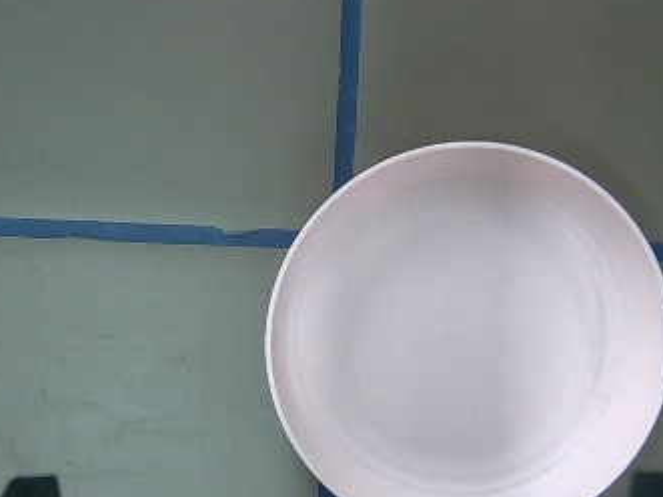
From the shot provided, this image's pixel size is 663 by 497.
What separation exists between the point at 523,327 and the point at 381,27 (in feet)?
0.543

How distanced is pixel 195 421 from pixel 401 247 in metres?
0.138

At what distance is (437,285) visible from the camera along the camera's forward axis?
472 millimetres

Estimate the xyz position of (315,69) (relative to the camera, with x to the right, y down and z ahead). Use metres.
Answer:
(-0.008, -0.089, 0.466)

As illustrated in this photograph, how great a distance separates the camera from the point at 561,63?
471mm

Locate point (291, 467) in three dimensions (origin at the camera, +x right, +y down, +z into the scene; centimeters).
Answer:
(-2.1, 11.4, 48.2)

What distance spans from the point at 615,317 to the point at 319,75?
0.620ft

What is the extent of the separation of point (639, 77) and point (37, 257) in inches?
12.33

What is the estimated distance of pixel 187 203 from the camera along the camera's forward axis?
18.45 inches

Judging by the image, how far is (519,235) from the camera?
1.541ft

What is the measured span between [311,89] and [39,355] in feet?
0.635

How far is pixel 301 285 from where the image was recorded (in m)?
0.457

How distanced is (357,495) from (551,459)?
0.329 ft

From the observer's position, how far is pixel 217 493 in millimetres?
482

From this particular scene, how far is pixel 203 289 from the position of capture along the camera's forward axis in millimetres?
473

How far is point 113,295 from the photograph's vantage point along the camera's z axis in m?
0.471

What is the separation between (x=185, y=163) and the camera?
0.467 m

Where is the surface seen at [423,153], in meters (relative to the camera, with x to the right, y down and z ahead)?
(0.043, -0.044, 0.443)
